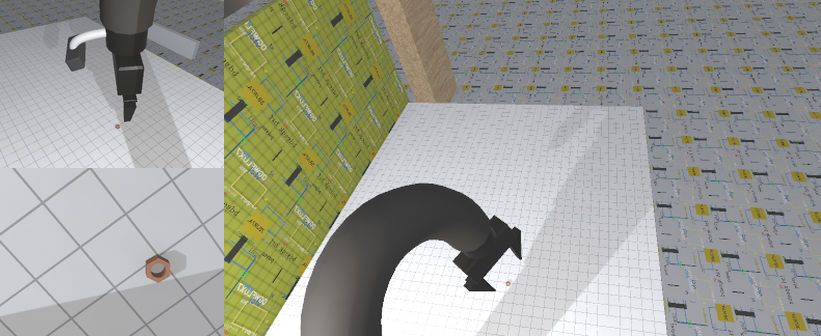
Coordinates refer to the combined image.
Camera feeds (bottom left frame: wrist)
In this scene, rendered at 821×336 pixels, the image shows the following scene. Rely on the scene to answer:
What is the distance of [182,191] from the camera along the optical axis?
7.91 inches

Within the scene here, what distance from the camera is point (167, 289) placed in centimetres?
21.5

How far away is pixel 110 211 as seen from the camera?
0.20 metres

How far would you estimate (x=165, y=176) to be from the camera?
0.652ft

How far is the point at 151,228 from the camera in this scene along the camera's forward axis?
206 millimetres

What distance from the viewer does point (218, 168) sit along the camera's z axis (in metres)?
0.20

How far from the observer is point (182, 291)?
8.50 inches
